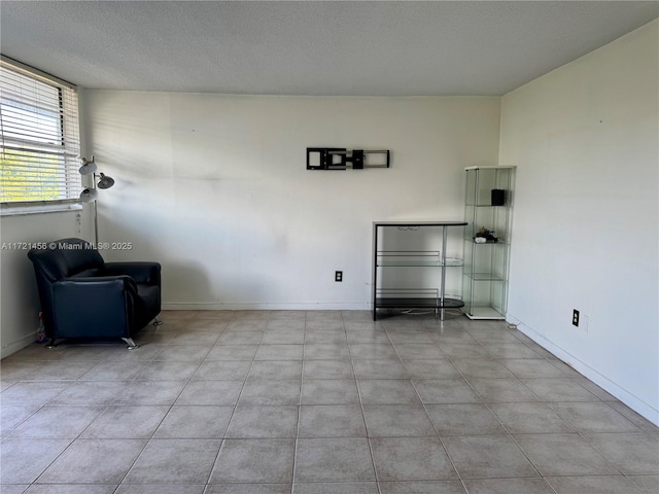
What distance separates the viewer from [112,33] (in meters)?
2.70

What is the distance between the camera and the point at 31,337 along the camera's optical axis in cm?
355

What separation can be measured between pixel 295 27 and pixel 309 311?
291 cm

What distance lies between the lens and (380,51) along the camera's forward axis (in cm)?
299

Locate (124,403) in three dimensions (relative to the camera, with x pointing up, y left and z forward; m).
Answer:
(-0.96, 1.25, 2.58)

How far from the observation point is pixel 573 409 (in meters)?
2.56

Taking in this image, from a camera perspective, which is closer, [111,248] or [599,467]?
[599,467]

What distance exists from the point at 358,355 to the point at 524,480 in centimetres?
163

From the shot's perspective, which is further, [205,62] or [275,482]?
[205,62]

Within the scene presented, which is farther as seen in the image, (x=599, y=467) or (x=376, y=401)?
(x=376, y=401)

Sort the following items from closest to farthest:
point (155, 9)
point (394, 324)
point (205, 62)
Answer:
point (155, 9) < point (205, 62) < point (394, 324)

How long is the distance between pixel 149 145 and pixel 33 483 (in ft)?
11.0

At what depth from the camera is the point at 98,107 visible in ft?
14.2

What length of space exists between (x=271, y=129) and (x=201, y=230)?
1.31 metres

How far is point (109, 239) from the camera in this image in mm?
4508

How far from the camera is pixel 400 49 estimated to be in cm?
294

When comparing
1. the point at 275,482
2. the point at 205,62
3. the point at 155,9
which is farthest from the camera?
the point at 205,62

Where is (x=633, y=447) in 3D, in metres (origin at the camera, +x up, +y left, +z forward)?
(-1.03, -1.56, 2.17)

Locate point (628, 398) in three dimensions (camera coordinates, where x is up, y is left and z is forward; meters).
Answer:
(-0.93, -1.84, 2.61)

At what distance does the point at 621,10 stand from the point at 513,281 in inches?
98.2

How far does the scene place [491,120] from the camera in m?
4.48

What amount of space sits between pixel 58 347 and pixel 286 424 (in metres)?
2.30

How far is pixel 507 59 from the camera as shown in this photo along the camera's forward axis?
3164mm
